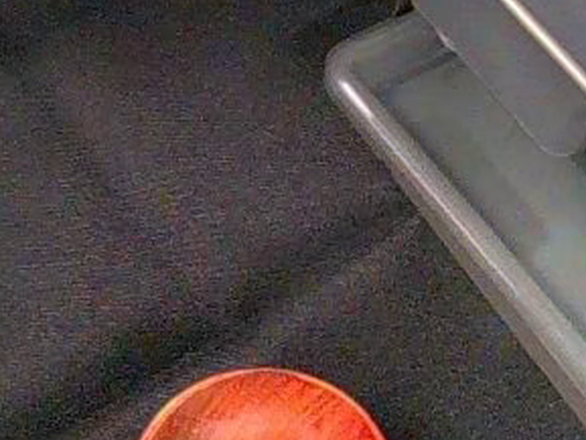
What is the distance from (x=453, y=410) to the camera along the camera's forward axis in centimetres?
20.9

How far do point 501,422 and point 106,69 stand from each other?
15.0 cm

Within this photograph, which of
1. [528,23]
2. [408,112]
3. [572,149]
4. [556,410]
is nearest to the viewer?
[528,23]

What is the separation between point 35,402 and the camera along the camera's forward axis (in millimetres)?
196

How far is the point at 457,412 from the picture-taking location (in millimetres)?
208

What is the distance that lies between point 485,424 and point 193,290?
0.267ft

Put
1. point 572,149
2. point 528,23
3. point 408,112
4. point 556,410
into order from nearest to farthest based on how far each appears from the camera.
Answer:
point 528,23 < point 572,149 < point 556,410 < point 408,112

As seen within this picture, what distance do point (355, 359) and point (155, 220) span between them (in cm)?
6.6

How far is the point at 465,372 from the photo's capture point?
21.3 cm

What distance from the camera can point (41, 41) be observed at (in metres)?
0.243

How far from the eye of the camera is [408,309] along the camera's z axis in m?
0.219

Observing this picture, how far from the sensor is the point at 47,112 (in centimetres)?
23.2

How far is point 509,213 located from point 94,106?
123mm

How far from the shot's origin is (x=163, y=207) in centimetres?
22.3

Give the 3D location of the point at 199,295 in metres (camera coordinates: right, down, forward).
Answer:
(-0.025, 0.020, 0.213)

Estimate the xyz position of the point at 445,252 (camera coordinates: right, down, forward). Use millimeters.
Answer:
(41, 9, 228)

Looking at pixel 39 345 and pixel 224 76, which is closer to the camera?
pixel 39 345

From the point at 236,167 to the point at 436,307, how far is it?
0.222 feet

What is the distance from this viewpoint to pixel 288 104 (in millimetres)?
243

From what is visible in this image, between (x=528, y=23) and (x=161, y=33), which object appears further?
(x=161, y=33)

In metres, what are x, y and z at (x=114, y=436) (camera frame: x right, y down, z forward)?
(-0.044, 0.054, 0.195)

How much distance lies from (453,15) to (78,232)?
0.371 ft

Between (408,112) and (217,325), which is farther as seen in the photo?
(408,112)
